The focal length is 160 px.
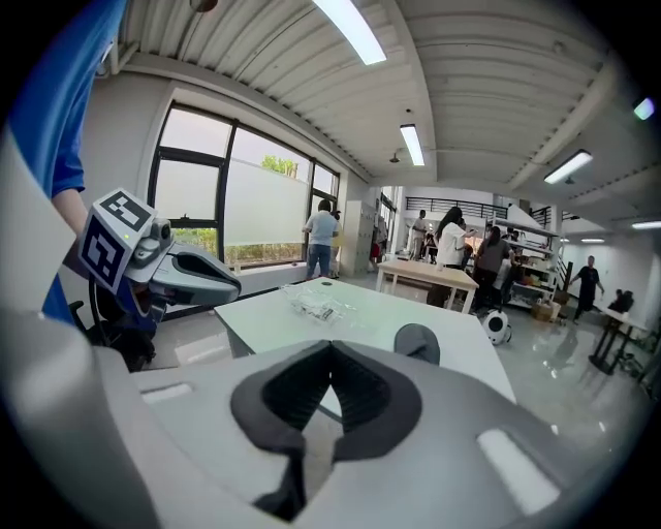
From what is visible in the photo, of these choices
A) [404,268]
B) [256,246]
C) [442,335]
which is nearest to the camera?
[442,335]

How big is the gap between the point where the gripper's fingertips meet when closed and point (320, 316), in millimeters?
379

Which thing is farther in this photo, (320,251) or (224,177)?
(320,251)

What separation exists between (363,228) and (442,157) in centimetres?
243.2

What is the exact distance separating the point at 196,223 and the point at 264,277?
1.26 metres

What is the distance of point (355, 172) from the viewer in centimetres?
363.9

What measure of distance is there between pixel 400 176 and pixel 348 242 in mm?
2456

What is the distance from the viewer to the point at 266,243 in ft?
8.58

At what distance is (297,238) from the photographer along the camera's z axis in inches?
125.12

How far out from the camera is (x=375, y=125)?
203.4 cm

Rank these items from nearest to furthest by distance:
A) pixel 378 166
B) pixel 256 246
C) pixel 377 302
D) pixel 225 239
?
pixel 377 302
pixel 225 239
pixel 256 246
pixel 378 166

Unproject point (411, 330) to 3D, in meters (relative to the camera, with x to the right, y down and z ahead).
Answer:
(0.211, 0.176, 0.365)

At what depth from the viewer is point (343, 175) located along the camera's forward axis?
3610 mm

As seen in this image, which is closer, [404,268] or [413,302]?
[413,302]

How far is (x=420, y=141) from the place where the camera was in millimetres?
2139

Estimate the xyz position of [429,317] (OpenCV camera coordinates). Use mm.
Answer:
(370, 206, 514)

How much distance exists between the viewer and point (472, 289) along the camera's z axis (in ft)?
3.64

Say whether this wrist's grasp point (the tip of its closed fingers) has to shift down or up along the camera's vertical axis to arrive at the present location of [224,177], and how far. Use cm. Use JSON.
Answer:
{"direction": "up", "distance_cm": 123.1}

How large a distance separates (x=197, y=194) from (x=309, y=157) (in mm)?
2250

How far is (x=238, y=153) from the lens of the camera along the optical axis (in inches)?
71.39

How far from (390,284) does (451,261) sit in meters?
1.72

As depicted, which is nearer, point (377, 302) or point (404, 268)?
point (377, 302)

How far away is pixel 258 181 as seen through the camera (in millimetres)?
2209

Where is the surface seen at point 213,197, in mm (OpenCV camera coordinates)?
(-1616, -896, 1742)

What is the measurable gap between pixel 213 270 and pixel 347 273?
3723 millimetres

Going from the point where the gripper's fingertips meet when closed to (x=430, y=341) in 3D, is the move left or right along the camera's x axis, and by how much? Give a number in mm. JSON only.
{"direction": "right", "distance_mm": 240}

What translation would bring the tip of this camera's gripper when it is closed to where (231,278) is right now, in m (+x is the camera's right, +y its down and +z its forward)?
(-0.125, -0.033, 0.080)
